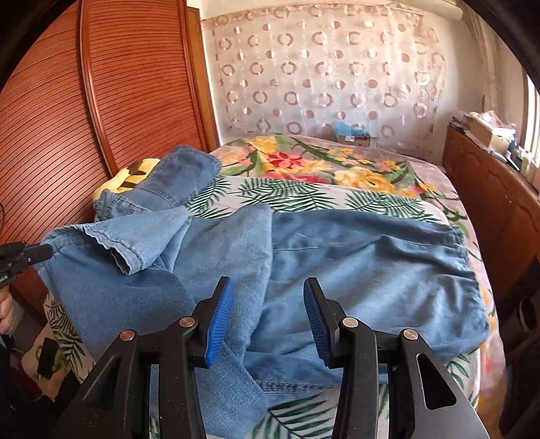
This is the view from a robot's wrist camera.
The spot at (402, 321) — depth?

8.2 inches

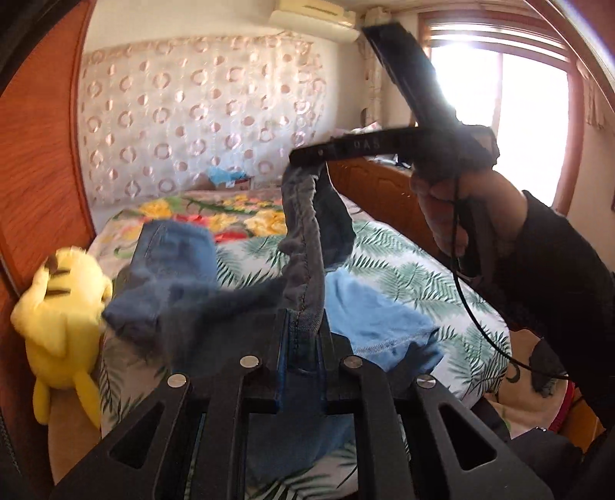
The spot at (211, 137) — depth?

67.0 inches

